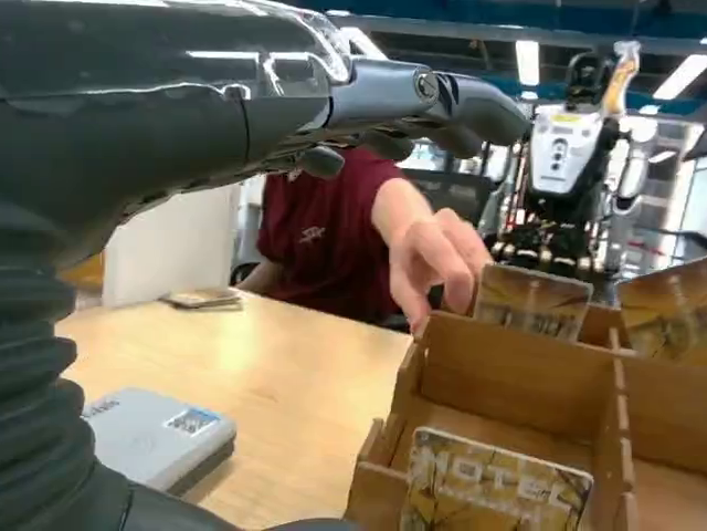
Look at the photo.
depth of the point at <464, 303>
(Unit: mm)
288 millimetres
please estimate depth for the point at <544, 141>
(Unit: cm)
181.7 centimetres
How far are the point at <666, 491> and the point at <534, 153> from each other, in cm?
180.0 centimetres
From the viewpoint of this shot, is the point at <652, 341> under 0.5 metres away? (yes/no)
yes
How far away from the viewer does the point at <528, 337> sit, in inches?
10.0 inches
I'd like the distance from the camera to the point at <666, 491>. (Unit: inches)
8.8 inches
